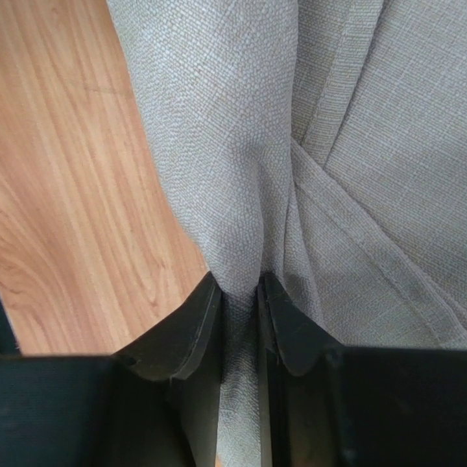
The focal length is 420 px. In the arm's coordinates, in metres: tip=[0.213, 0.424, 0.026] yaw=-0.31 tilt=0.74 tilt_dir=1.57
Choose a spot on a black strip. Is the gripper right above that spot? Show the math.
Black strip: at (0, 335)
Going straight down, the gripper lands at: (245, 272)
Offset right in the image ≈ -0.144 m
Offset up in the image ≈ -0.050 m
Image right, in the arm's axes = (cos(yaw), sin(yaw)) = (cos(-0.31), sin(-0.31)) = (0.952, -0.305)
Image up, in the arm's axes = (-sin(yaw), cos(yaw)) = (0.305, 0.952)
Move = offset right × image right + offset up × image up = -0.144 × (0.952, -0.305) + (-0.050) × (0.305, 0.952) = (-0.152, -0.004) m
Target = tip + move = (0.213, 0.424) + (-0.152, -0.004) = (0.061, 0.420) m
Length of the move = √((-0.152)² + (-0.004)²) = 0.152 m
Lined up (within 0.02 m)? 0.152 ≥ 0.02, so no
